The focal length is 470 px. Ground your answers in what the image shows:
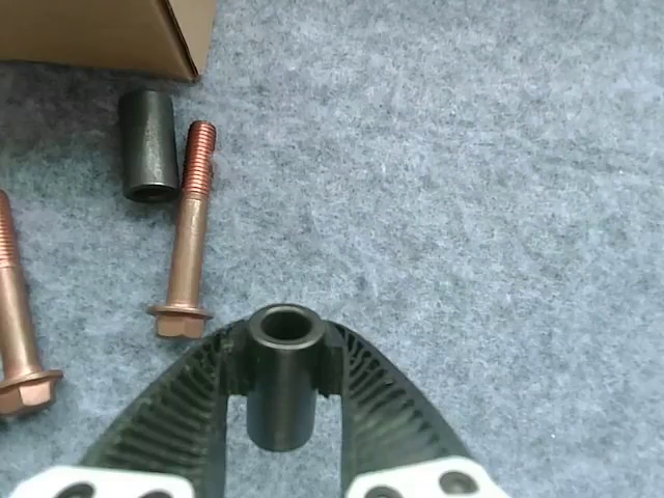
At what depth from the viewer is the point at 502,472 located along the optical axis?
0.495 ft

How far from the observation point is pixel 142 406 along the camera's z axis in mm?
90

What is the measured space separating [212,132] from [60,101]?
5.8 cm

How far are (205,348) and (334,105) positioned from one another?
10.2 cm

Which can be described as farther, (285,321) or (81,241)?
(81,241)

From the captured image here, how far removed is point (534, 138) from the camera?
0.569 feet

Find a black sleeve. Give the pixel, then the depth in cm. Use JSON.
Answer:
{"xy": [283, 374], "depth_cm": 10.9}

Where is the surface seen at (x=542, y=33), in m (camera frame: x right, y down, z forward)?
(0.083, -0.079, 0.182)

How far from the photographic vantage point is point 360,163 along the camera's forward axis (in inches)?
6.68

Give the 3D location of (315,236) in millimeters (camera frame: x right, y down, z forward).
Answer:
(-3, -1, 164)

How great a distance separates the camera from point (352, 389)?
99 millimetres

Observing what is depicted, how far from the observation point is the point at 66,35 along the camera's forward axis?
0.150m

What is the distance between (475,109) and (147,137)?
0.381 feet

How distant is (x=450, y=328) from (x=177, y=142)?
0.116 meters

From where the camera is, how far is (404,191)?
0.168m

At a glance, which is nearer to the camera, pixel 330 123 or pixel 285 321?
pixel 285 321

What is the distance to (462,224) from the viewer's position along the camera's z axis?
16.7cm

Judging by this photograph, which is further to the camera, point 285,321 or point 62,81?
point 62,81
